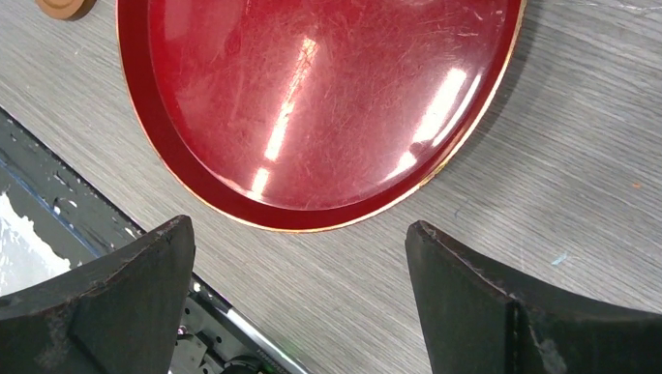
Please tell me the depth of the surface at [261, 175] as seen from the camera.
=> approximately 31.9 cm
What's the depth of the red tray at [222, 88] in this frame?
=> approximately 32.4 cm
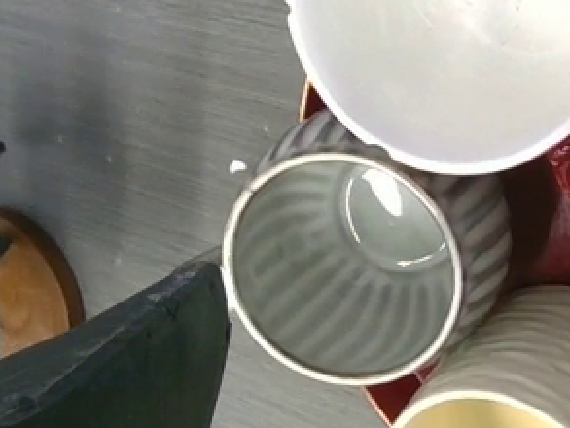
Please tell me the depth of the surface at [144, 199] as seen from the camera.
=> approximately 45.8 cm
What's the depth of the surface at [144, 397] in this frame?
=> approximately 11.9 cm
